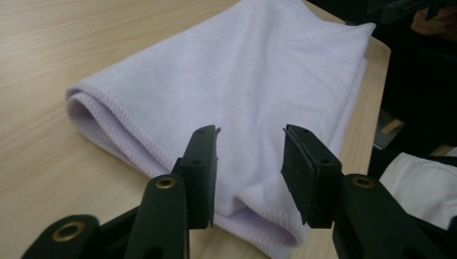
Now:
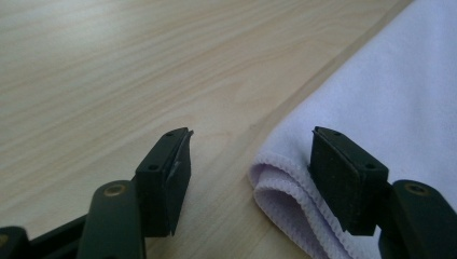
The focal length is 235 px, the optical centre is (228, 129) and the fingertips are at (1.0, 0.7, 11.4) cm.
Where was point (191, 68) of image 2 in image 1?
[80, 42]
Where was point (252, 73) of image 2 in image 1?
[126, 44]
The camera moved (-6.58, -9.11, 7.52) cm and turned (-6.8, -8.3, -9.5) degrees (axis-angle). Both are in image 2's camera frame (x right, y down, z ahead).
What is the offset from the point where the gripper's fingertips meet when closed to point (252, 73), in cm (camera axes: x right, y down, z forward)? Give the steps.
Match in image 1: (126, 44)
Lens distortion: small
Corrected for the turn = (126, 44) rotated by (6.8, 8.3, 9.5) degrees = (177, 3)
Shift in x = 177 − 252 = -75 px
Pixels from centre = 177 − 228 = -51 px
Depth = (focal length × move right − pixels from centre × move ahead) / shift = (235 × (-6.58) − (-51) × 7.52) / (-75) = (-1546.3 − (-383.52)) / (-75) = -1162.78 / (-75) = 15.5 cm
Right of the camera = (x − centre x) × depth / focal length = (252 − 228) × 15.5 / 235 = 1.6 cm
Down from the camera = (y − centre y) × depth / focal length = (73 − 129) × 15.5 / 235 = -3.7 cm
From the fingertips = (right, down, depth) − fingertips = (1.6, -3.7, 15.5) − (1.0, 0.7, 11.4) = (0.6, -4.4, 4.1) cm
Between the fingers? no
